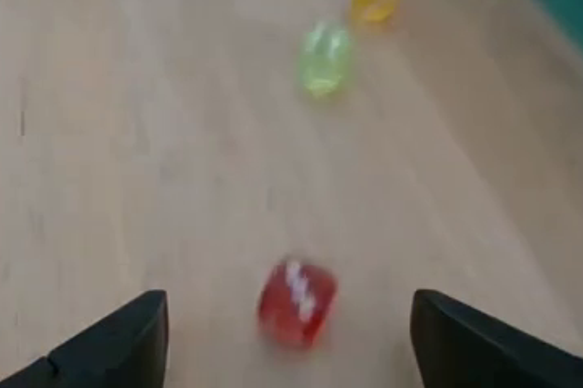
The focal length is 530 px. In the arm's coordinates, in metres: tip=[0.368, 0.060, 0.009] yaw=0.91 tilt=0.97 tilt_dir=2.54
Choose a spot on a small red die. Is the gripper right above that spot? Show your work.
Small red die: pixel (297, 295)
Where the gripper would land: (289, 329)
Gap right in the picture ≈ 0.002 m
Gap up in the picture ≈ 0.007 m
Picture right, in the arm's axes = (cos(yaw), sin(yaw)) = (cos(0.91), sin(0.91)) = (0.614, 0.790)
Picture up, in the arm's axes = (-sin(yaw), cos(yaw)) = (-0.790, 0.614)
Move = gap right × picture right + gap up × picture up = 0.002 × (0.614, 0.790) + 0.007 × (-0.790, 0.614) = (-0.004, 0.006) m
Goal = tip + move = (0.368, 0.060) + (-0.004, 0.006) = (0.364, 0.066) m
Length of the move = √((-0.004)² + 0.006²) = 0.007 m
Lined up (within 0.02 m)? 0.007 < 0.02, so yes
